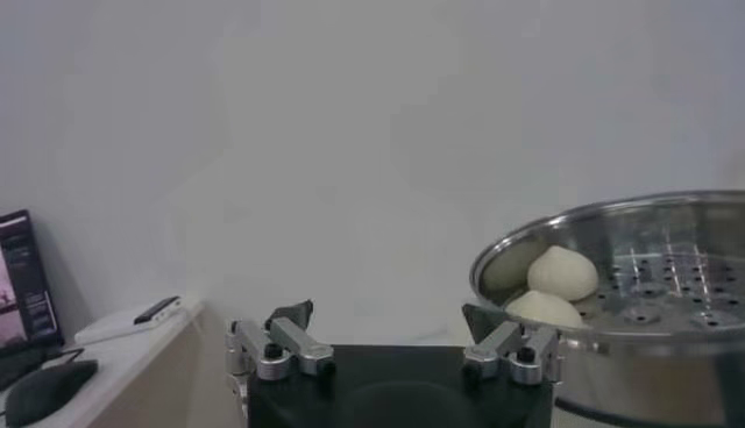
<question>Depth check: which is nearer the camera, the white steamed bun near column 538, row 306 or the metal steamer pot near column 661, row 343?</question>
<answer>metal steamer pot</answer>
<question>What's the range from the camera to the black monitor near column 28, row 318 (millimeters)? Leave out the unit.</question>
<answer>668</answer>
